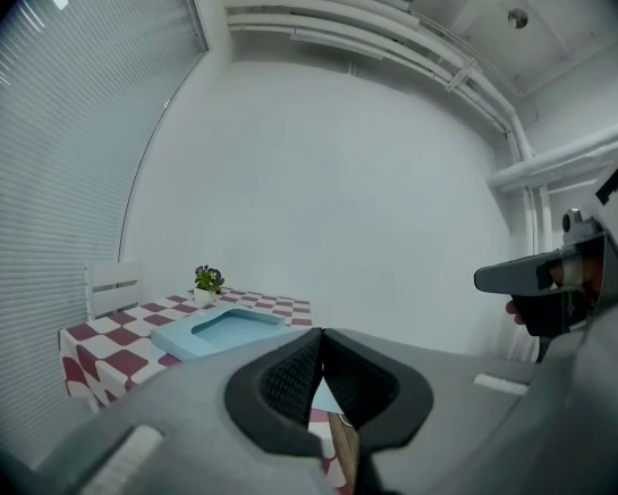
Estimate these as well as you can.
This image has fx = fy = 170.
Operator: Given 30 cm, is the pale blue slab at (222, 329) nearer the camera than that? (Y/N)
Robot: N
Operator: Given 200 cm, is the point at (397, 235) nearer the camera than that? (Y/N)
Robot: Y
Operator: Given 200 cm, is the point at (237, 196) nearer the camera than that? (Y/N)
Robot: Y
Operator: Given 200 cm, is the point at (457, 179) nearer the camera than that? (Y/N)
Robot: Y
Operator: Given 60 cm, is the point at (430, 115) nearer the camera than that? (Y/N)
Robot: N
Operator: Given 57 cm, is the point at (178, 334) nearer the camera than that? (Y/N)
Robot: Y
Operator: Compute the norm of the vector from the point at (384, 241) to the pale blue slab at (222, 329). (Unit: cm)
Robot: 97.6
Operator: What's the camera depth reading for the point at (298, 98)? (Unit: cm)
Robot: 102.8
